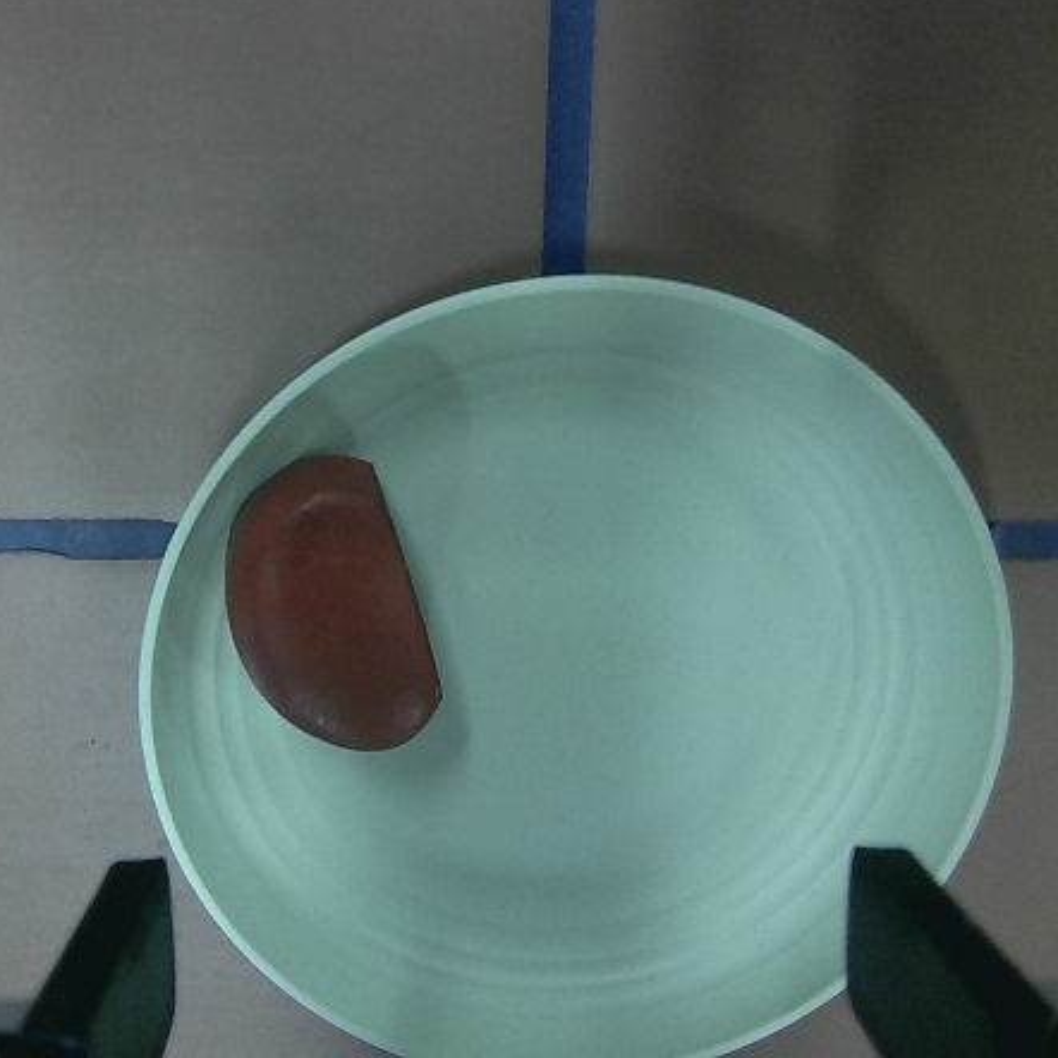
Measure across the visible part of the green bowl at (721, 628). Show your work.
Real span ≈ 19.7 cm
Edges: (140, 666), (1013, 666)
Span in pixels = 1013 - 140 = 873 px
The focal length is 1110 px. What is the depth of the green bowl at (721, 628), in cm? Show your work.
Distance from the camera = focal length · real span / span in pixels = 1110 · 19.7 / 873 = 25.0 cm
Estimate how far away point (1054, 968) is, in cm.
30.0
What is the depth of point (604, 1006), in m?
0.285
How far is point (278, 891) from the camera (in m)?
0.276
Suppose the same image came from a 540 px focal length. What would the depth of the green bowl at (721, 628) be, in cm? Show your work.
Distance from the camera = focal length · real span / span in pixels = 540 · 19.7 / 873 = 12.2 cm
